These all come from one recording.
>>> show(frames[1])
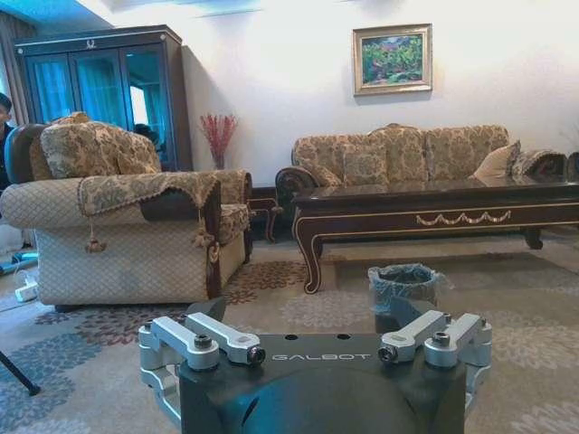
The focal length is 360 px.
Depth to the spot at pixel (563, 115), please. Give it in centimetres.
Roughly 358 cm
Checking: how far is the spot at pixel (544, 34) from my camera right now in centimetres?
Roughly 348 cm
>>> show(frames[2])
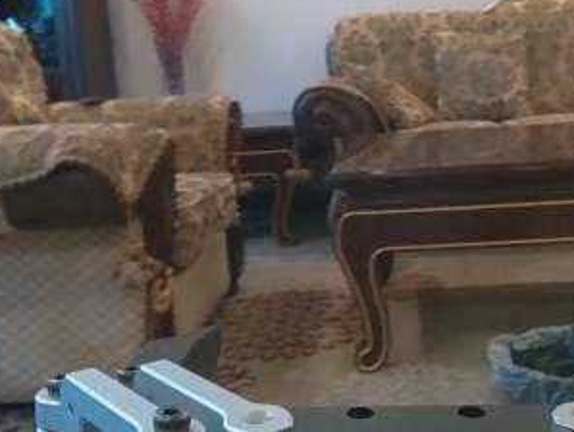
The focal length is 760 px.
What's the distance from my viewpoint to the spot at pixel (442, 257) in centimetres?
Roughly 277 cm
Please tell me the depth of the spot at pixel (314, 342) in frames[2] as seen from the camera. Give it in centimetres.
Roughly 216 cm
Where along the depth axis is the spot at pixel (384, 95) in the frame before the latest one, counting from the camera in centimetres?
Roughly 371 cm
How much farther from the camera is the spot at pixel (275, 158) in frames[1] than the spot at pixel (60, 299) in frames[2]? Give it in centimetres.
212 cm
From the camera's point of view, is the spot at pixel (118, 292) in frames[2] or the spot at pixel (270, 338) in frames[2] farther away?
The spot at pixel (270, 338) in frames[2]
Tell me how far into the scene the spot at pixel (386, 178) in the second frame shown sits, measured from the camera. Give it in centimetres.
Roughly 179 cm
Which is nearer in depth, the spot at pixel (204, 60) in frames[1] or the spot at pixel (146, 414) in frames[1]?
The spot at pixel (146, 414) in frames[1]
